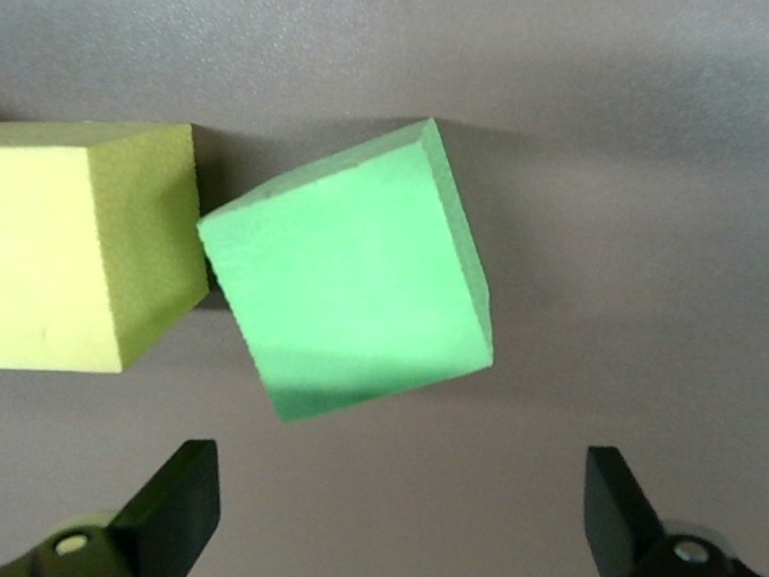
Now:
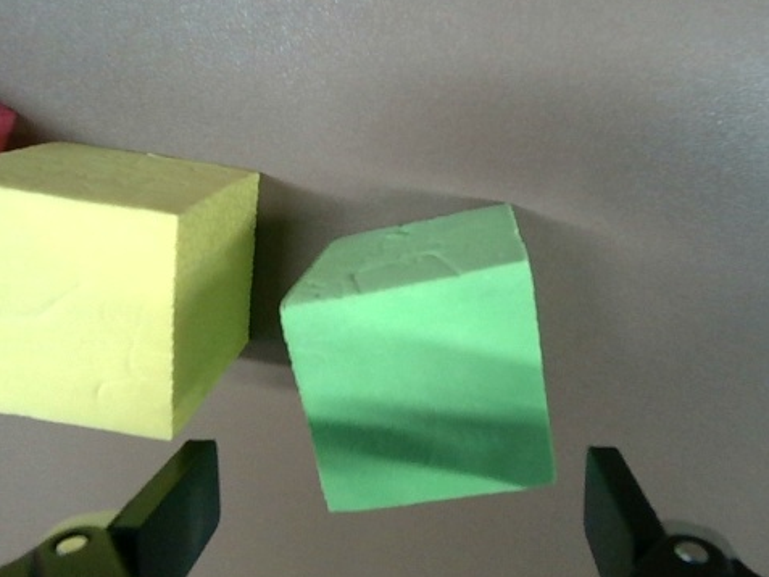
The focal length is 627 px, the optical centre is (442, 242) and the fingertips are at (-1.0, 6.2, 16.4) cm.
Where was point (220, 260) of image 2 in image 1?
[153, 202]
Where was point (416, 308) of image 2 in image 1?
[323, 204]
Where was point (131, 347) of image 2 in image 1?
[68, 285]
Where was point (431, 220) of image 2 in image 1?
[360, 144]
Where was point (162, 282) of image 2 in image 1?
[83, 216]
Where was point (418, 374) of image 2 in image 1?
[337, 269]
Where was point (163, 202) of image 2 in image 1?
[77, 142]
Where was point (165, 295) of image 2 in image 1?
[87, 228]
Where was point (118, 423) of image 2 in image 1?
[69, 362]
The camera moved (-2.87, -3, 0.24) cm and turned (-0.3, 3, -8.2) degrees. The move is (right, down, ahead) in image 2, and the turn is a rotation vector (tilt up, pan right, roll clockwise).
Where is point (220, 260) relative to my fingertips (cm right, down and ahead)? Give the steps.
Match in image 1: (153, 202)
Lens distortion: small
Corrected for the turn = (153, 202) rotated by (0.3, -3, 8.2) degrees = (121, 153)
Disparity in y = 153 - 260 = -107 px
Pixels from centre = 153 - 242 = -89 px
Depth = (focal length × move down - pixels from centre × move ahead) / disparity = (627 × (-3) - (-89) × 0.24) / (-107) = (-1881 - (-21.36)) / (-107) = -1859.64 / (-107) = 17.4 cm
Right of the camera = (x - centre x) × depth / focal length = (220 - 442) × 17.4 / 627 = -6.2 cm
Down from the camera = (y - centre y) × depth / focal length = (260 - 242) × 17.4 / 627 = 0.5 cm
Offset = (right, down, depth) - fingertips = (-6.2, 0.5, 17.4) - (-1.0, 6.2, 16.4) = (-5.2, -5.7, 1.0) cm
Between the fingers? no
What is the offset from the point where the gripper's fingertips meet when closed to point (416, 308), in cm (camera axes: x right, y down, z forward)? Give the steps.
Match in image 1: (323, 204)
Lens distortion: small
Corrected for the turn = (323, 204) rotated by (0.3, -3, 8.2) degrees = (296, 181)
Disparity in y = 181 - 308 = -127 px
Pixels from centre = 181 - 242 = -61 px
Depth = (focal length × move down - pixels from centre × move ahead) / disparity = (627 × (-3) - (-61) × 0.24) / (-127) = (-1881 - (-14.64)) / (-127) = -1866.36 / (-127) = 14.7 cm
Right of the camera = (x - centre x) × depth / focal length = (416 - 442) × 14.7 / 627 = -0.6 cm
Down from the camera = (y - centre y) × depth / focal length = (308 - 242) × 14.7 / 627 = 1.5 cm
Offset = (right, down, depth) - fingertips = (-0.6, 1.5, 14.7) - (-1.0, 6.2, 16.4) = (0.4, -4.7, -1.7) cm
Between the fingers? no
